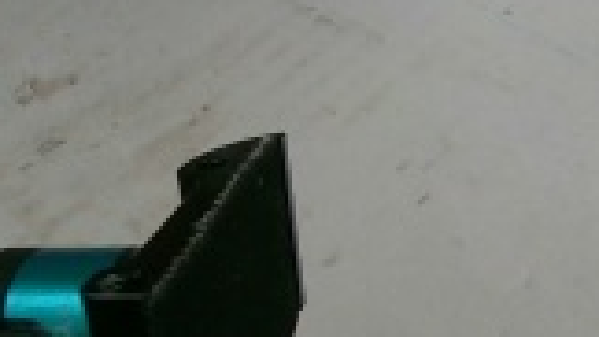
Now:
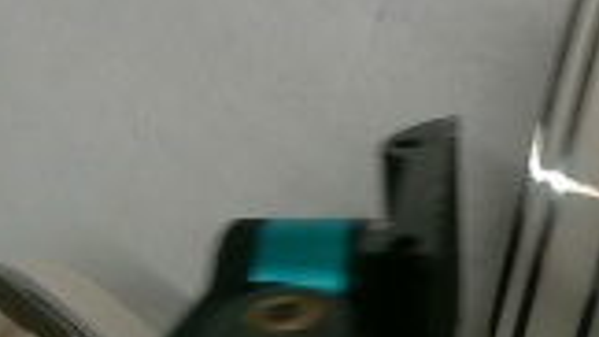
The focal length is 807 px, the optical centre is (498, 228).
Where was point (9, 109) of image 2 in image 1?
out of view
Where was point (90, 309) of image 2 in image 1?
out of view
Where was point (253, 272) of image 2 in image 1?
on the gripper
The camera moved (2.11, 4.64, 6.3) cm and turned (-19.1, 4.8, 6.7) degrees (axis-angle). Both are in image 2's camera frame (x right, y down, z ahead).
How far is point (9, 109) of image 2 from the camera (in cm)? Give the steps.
Same point in image 1: out of view, so can't triangulate
Depth by eye: about 12.3 cm
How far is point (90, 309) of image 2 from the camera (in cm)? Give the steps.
Same point in image 1: out of view, so can't triangulate
Depth by eye: about 9.4 cm
